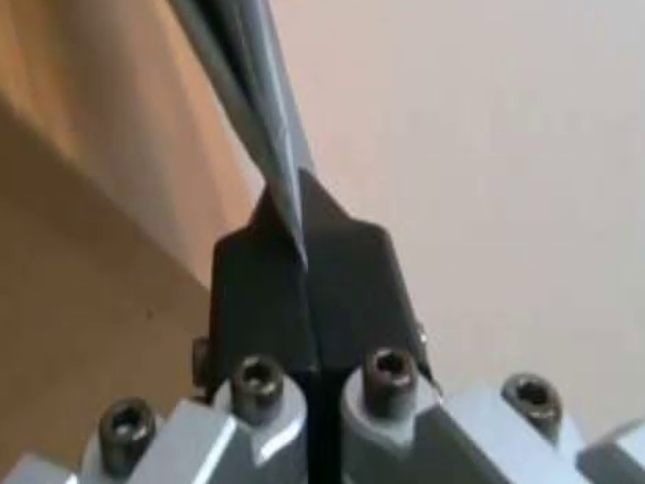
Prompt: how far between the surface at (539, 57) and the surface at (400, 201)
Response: ~10.5 centimetres

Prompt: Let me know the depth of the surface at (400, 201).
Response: ~40.5 centimetres

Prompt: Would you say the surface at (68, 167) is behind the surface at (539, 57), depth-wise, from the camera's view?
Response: no

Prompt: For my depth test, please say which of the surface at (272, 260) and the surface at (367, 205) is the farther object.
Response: the surface at (367, 205)

